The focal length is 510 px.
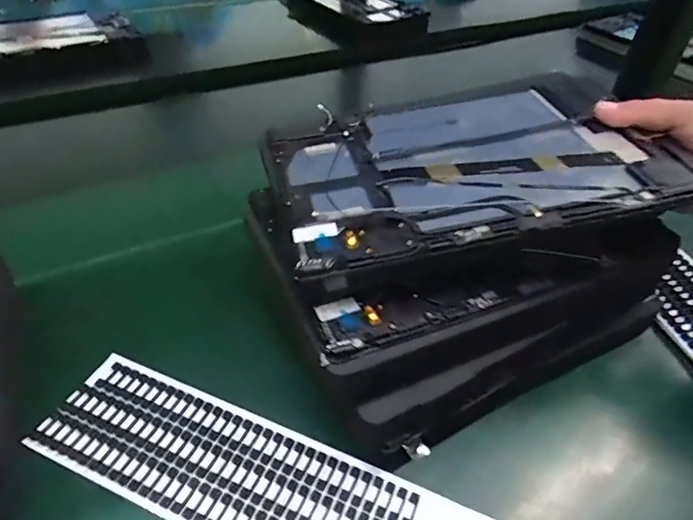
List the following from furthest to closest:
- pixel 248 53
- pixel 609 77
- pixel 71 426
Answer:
1. pixel 248 53
2. pixel 609 77
3. pixel 71 426

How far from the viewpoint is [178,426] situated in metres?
0.30

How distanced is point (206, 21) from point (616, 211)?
127.7 cm

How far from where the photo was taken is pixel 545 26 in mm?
1032

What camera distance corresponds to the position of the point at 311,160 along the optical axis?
0.32m

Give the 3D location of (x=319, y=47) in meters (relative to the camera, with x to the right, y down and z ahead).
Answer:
(-0.061, -0.492, 1.175)

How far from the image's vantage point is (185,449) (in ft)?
0.96

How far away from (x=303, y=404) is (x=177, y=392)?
0.264 ft

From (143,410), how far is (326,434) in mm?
112

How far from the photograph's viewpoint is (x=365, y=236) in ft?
0.86

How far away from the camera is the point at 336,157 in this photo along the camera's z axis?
32.3 centimetres

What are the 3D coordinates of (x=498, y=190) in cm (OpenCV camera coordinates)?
(8.6, -3.9, 28.6)

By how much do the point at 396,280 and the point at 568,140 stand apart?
148mm

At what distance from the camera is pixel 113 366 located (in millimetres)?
330

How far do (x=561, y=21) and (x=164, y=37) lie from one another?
3.304 ft

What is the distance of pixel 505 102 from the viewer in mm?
366

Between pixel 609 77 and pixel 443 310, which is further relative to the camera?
pixel 609 77

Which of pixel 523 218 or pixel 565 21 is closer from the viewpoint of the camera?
pixel 523 218

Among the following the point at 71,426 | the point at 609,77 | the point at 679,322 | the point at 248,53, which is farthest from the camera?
the point at 248,53

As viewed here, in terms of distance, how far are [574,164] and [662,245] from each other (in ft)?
0.29

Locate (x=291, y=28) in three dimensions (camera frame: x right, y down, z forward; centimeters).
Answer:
(-12.7, -53.5, 117.8)

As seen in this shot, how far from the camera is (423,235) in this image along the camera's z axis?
0.26 metres

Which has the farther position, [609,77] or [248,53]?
[248,53]
